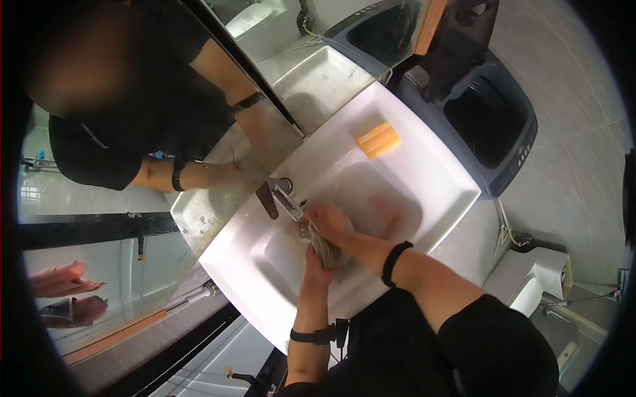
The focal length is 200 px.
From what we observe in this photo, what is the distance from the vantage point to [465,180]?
46.8cm

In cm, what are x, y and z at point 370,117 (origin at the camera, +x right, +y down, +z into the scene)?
(12.0, -23.4, 53.8)

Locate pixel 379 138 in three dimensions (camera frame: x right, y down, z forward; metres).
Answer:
(0.137, -0.163, 0.520)

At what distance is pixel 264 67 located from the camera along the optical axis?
1452mm

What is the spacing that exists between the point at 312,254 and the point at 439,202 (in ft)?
1.16

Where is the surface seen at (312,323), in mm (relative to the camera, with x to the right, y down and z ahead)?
(-35, 264, 373)

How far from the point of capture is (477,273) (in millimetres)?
1207

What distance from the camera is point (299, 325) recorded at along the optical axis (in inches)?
14.71

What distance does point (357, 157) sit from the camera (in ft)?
1.94

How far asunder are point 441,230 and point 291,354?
48.5 centimetres

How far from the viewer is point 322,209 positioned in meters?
0.50

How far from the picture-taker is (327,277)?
0.45 metres

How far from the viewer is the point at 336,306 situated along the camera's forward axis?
0.54 meters

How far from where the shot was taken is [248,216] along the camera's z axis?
22.57 inches
